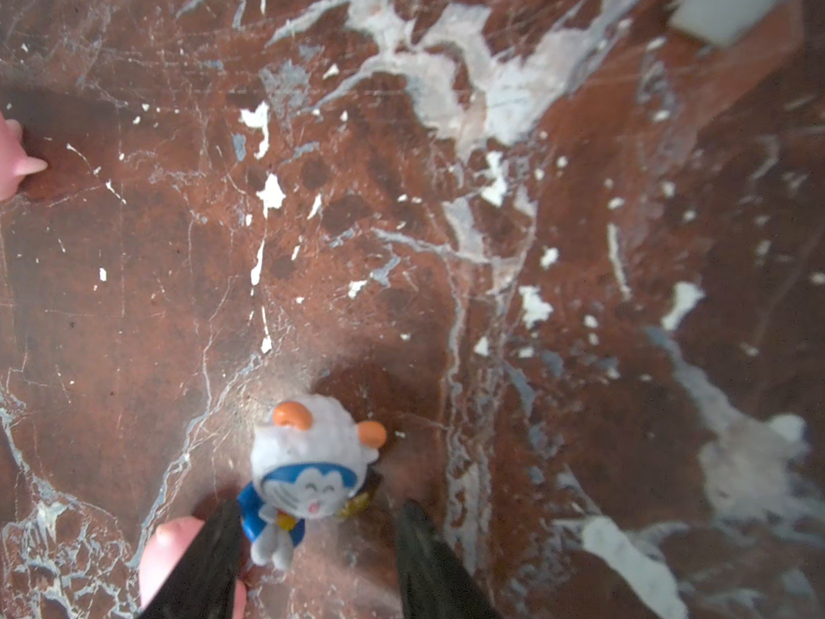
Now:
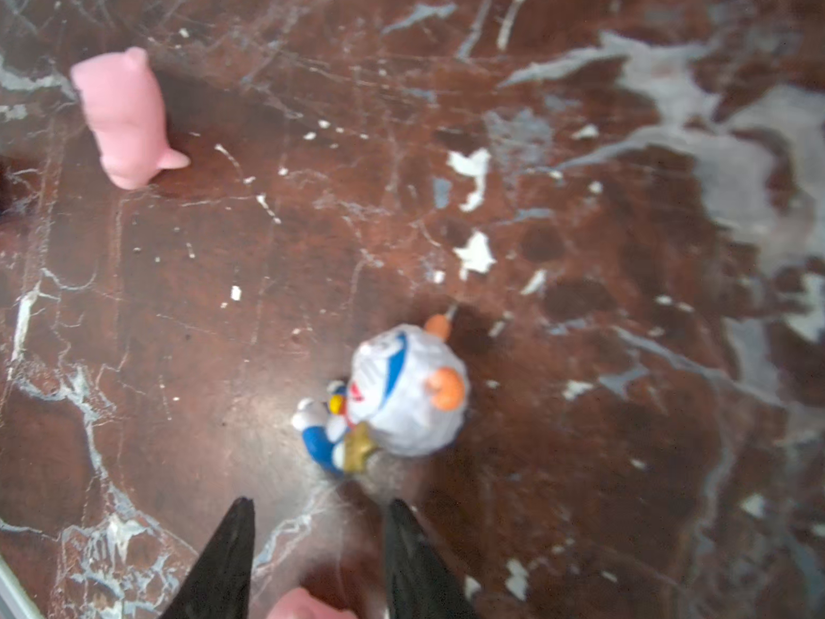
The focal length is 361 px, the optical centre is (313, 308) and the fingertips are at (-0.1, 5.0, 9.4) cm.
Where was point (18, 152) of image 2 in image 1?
out of view
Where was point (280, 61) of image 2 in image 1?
[104, 57]
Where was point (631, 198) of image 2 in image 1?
[368, 120]
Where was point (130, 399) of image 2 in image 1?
[36, 393]
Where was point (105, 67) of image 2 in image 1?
out of view
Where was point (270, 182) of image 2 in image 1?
[113, 168]
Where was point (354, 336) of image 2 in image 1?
[196, 287]
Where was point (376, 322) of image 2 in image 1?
[210, 271]
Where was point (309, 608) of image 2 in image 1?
[183, 527]
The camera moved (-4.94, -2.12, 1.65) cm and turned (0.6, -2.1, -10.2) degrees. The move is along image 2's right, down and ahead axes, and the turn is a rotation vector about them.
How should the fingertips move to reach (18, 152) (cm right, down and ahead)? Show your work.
Same point in image 1: out of view, so can't triangulate
Depth by eye: about 20.5 cm
Right of the camera: about -16.7 cm
Down from the camera: about -8.3 cm
From the fingertips = (right, down, depth) - fingertips = (-16.7, -8.3, 20.5) - (-0.1, 5.0, 9.4) = (-16.6, -13.3, 11.1) cm
Is that point where the fingertips would close? no
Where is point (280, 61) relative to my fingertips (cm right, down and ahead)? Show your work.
Same point in image 1: (104, 57)
Lens distortion: small
Corrected for the turn = (104, 57) rotated by (-0.6, 2.1, 10.2) degrees = (168, 36)
Disparity in x = 168 - 280 = -112 px
Pixels from centre = 168 - 313 = -145 px
Depth = (focal length * move right - pixels from centre * move ahead) / disparity = (361 * (-4.94) - (-145) * 1.65) / (-112) = (-1783.34 - (-239.25)) / (-112) = -1544.09 / (-112) = 13.8 cm
Right of the camera: about -1.3 cm
Down from the camera: about -8.9 cm
From the fingertips = (right, down, depth) - fingertips = (-1.3, -8.9, 13.8) - (-0.1, 5.0, 9.4) = (-1.2, -13.9, 4.4) cm
Is that point where the fingertips would close? no
